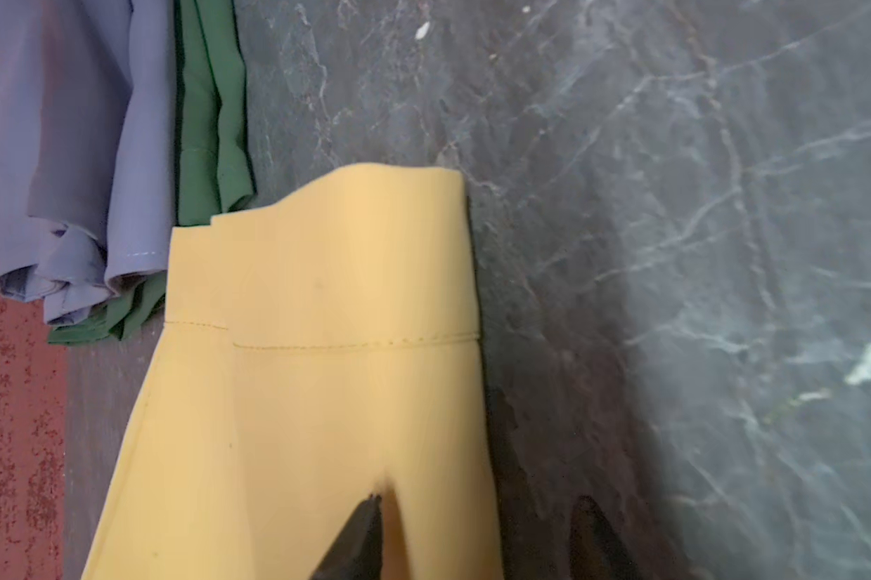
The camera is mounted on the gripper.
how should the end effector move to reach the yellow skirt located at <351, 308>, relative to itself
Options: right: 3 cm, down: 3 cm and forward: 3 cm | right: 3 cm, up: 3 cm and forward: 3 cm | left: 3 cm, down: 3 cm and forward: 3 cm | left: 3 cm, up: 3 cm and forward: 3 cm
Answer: left: 3 cm, up: 3 cm and forward: 3 cm
